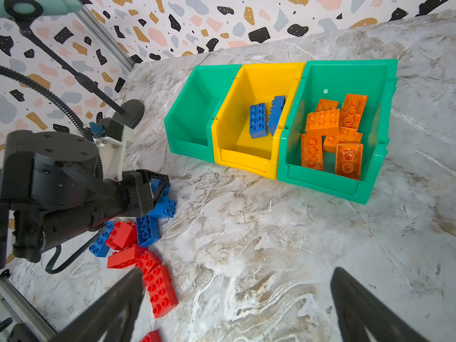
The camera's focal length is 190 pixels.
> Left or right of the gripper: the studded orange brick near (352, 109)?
right
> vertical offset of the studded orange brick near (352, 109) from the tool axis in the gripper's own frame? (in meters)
up: 0.031 m
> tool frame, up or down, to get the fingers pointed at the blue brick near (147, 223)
down
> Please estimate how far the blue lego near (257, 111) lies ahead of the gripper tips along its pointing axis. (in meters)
approx. 0.330 m
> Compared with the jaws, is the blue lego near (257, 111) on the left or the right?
right
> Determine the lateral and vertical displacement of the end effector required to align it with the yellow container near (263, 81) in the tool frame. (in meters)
right: 0.047 m and up: 0.066 m
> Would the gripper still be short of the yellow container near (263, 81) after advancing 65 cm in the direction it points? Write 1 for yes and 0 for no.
0
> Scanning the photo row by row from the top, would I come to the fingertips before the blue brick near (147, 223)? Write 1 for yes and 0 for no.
0
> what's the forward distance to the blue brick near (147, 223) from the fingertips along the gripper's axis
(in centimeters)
approx. 22.4 cm
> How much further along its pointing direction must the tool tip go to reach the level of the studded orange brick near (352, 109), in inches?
approx. 10.0 in
